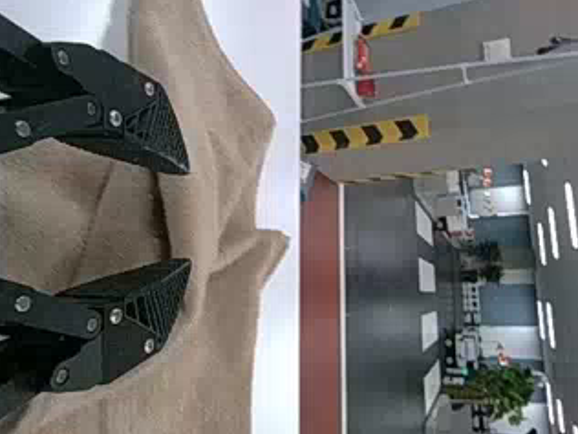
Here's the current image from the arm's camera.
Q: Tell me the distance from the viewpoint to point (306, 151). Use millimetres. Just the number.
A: 2359
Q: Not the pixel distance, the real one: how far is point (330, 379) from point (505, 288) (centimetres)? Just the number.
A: 1335.7
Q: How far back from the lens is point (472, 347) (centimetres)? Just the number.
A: 825.9
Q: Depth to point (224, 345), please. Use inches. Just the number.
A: 13.2
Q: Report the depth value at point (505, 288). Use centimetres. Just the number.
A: 1359.0
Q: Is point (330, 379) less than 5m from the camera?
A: Yep.
